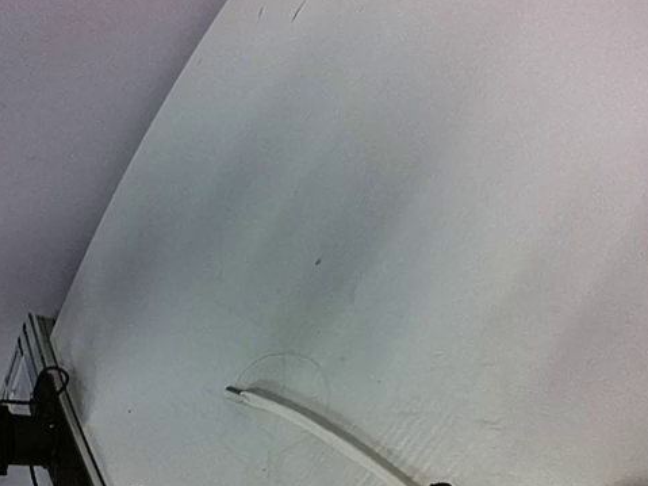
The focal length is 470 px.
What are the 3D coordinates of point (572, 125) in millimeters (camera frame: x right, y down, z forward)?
(142, -68, 236)

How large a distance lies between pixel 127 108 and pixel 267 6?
0.709ft

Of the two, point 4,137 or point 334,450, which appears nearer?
point 334,450

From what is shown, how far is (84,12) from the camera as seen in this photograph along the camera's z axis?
1.462 feet

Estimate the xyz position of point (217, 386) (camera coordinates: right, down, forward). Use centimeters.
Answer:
(-8.3, 11.2, 34.6)

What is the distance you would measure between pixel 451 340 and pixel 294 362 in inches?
4.40

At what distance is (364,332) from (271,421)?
95 mm

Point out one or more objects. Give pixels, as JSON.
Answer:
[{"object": "loose lace", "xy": [328, 432]}]

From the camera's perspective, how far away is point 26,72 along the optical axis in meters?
0.43

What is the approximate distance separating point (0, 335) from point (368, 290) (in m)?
0.56

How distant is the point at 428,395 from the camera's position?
0.25 meters

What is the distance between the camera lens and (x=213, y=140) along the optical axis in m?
0.44

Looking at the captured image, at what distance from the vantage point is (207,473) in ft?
1.07

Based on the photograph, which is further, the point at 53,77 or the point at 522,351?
the point at 53,77

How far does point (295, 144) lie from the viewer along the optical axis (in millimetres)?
366

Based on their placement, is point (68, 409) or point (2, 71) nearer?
point (2, 71)

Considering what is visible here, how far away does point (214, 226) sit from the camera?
1.307ft

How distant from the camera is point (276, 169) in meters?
0.37
